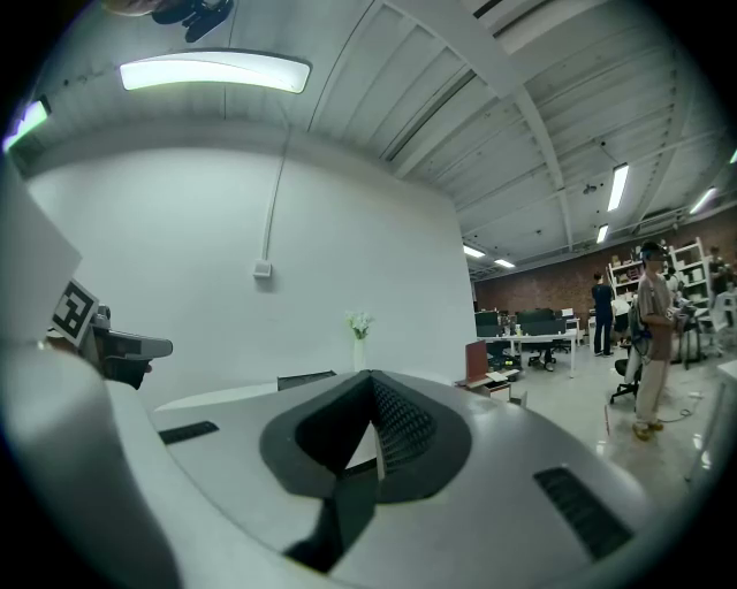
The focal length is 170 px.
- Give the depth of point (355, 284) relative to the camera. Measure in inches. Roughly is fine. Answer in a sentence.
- Measured from the camera, point (355, 284) is 45 inches away.
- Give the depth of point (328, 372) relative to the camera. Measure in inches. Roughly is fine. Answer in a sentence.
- Measured from the camera, point (328, 372) is 30 inches away.
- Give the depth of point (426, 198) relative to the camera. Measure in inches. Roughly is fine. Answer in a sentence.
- Measured from the camera, point (426, 198) is 71 inches away.
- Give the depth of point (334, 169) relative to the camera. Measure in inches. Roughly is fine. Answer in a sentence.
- Measured from the camera, point (334, 169) is 49 inches away.
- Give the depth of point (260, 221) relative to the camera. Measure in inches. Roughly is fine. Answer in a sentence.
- Measured from the camera, point (260, 221) is 36 inches away.
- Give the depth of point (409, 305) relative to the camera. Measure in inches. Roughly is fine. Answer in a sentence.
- Measured from the camera, point (409, 305) is 53 inches away.
